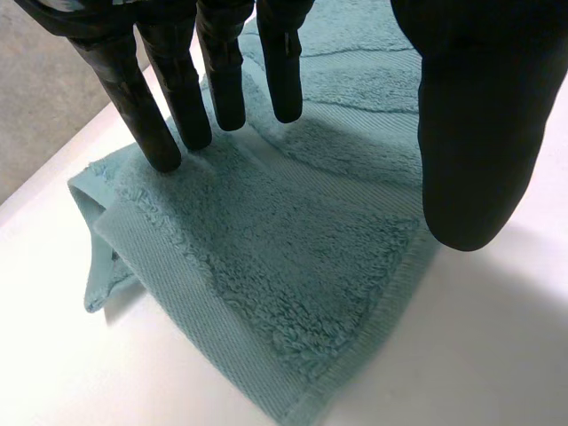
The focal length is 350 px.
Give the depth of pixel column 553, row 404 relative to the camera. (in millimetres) 90 mm
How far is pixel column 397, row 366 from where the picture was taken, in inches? 4.3 in
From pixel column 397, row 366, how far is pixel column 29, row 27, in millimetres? 677 mm
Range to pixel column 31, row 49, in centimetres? 53.2 cm
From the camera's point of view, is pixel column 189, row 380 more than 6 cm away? yes
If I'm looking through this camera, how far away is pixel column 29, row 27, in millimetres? 522 mm
